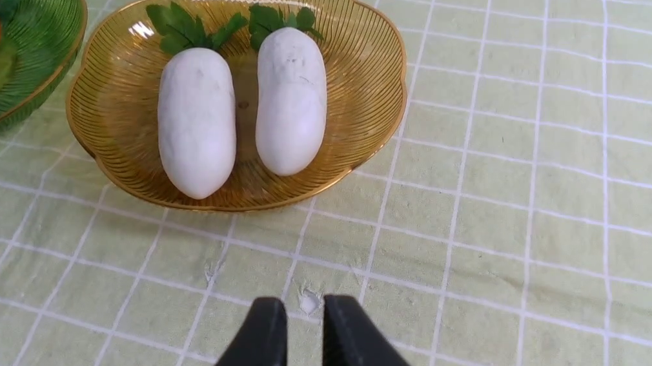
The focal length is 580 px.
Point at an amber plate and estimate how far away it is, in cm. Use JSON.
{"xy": [114, 89], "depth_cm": 45.9}
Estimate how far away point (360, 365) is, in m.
0.087
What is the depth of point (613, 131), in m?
0.432
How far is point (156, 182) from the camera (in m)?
0.415
